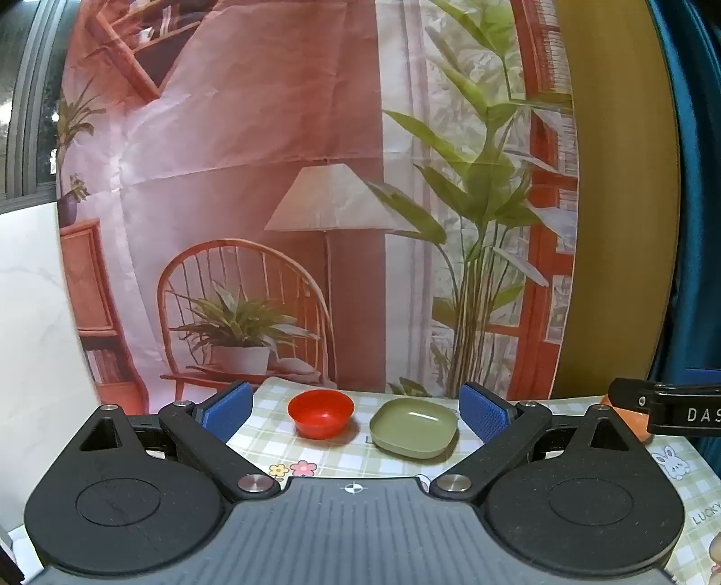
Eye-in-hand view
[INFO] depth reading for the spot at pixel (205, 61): 48.8 cm
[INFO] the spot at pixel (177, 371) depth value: 76.6 cm
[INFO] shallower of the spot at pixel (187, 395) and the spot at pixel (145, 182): the spot at pixel (145, 182)
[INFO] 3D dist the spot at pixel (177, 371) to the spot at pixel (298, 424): 43.0 cm
